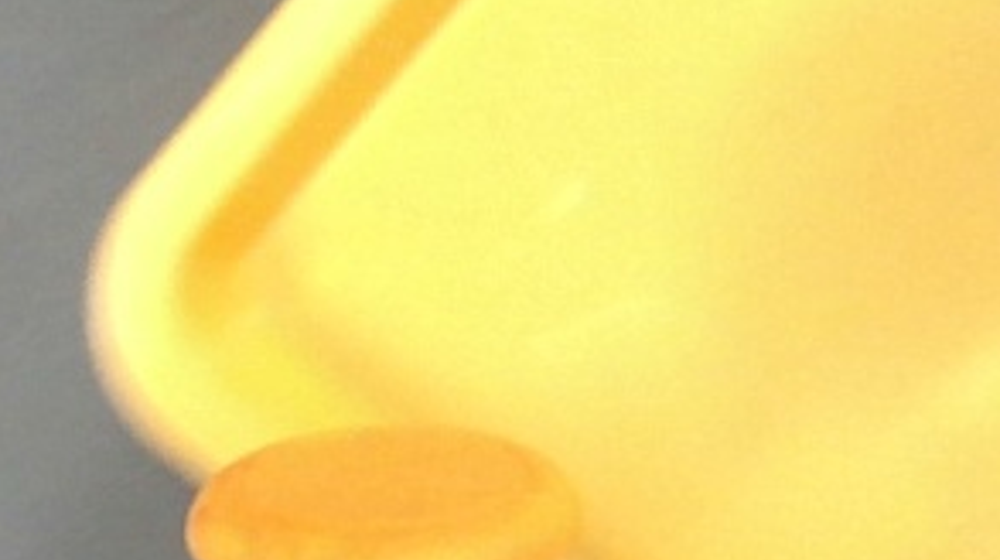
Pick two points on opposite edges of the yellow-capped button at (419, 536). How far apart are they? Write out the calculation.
Real span ≈ 3.8 cm
Opposite edges: (186, 536), (571, 536)
Span in pixels = 571 - 186 = 385 px
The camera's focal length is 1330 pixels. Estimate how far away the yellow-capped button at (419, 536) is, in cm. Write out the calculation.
Depth = focal length * real span / span in pixels = 1330 * 3.8 / 385 = 13.1 cm
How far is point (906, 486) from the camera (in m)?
0.301
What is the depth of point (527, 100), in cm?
27.0
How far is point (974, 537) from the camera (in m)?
0.306
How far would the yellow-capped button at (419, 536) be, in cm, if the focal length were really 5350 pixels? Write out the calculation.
Depth = focal length * real span / span in pixels = 5350 * 3.8 / 385 = 52.8 cm
